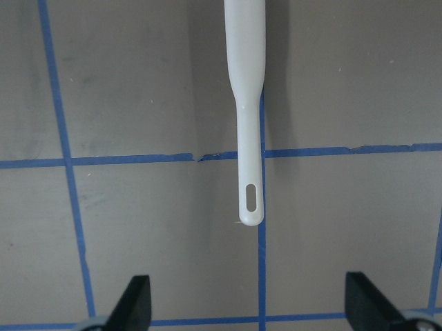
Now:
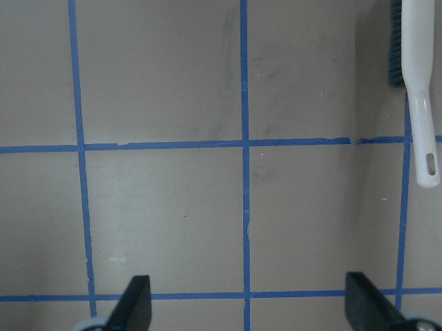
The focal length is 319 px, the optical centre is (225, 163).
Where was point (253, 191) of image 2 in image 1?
[85, 216]
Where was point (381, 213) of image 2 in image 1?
[236, 237]
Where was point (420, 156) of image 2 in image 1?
[241, 187]
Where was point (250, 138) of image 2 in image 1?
[72, 155]
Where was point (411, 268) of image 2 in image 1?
[275, 295]
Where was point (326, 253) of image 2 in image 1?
[177, 281]
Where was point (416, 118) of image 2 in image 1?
[242, 139]
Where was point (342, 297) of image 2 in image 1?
[200, 325]
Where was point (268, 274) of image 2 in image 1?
[115, 304]
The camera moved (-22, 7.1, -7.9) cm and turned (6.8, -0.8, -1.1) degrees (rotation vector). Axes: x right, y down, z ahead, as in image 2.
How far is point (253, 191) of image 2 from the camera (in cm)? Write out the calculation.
In image 1: (85, 216)
Lens distortion: small
Without the rotation = (85, 216) rotated by (-6.8, 0.8, 1.1) degrees = (85, 253)
Shift in x = 85 - 253 = -168 px
Pixels from centre = 85 - 225 = -140 px
Depth = (focal length · move right - pixels from centre · move ahead) / shift = (319 · (-22) - (-140) · (-7.9)) / (-168) = (-7018 - 1106) / (-168) = -8124 / (-168) = 48.4 cm
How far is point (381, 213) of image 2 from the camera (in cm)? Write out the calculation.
In image 1: (236, 237)
Lens distortion: small
Without the rotation = (236, 237) rotated by (-6.8, 0.8, 1.1) degrees = (239, 279)
Shift in x = 239 - 381 = -142 px
Pixels from centre = 239 - 225 = 14 px
Depth = (focal length · move right - pixels from centre · move ahead) / shift = (319 · (-22) - 14 · (-7.9)) / (-142) = (-7018 - (-110.6)) / (-142) = -6907.4 / (-142) = 48.6 cm
